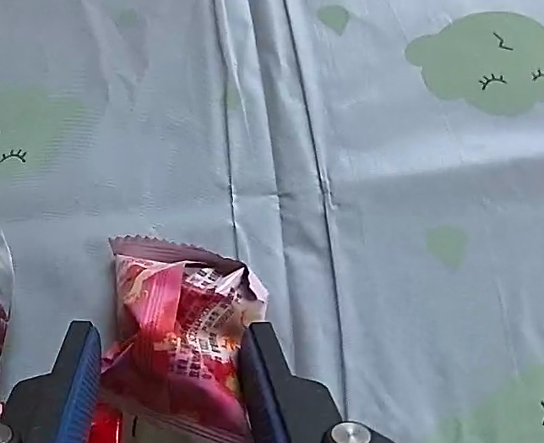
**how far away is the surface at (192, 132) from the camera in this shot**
roughly 15.9 cm

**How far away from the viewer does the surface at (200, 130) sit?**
roughly 15.9 cm

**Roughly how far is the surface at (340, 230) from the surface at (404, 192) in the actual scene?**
roughly 2.3 cm

